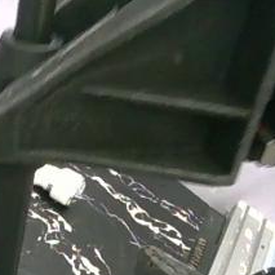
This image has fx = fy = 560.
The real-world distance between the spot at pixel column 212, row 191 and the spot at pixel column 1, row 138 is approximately 27.5 inches.
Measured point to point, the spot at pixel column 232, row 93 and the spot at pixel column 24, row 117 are 2.4 inches apart.
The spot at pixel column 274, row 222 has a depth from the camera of 33.3 inches.
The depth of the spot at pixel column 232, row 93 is 7.0 inches.
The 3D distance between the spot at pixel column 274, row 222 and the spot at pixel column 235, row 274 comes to 5.8 inches.
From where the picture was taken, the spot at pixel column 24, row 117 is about 6.4 inches away.
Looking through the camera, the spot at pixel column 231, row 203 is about 33.3 inches away.
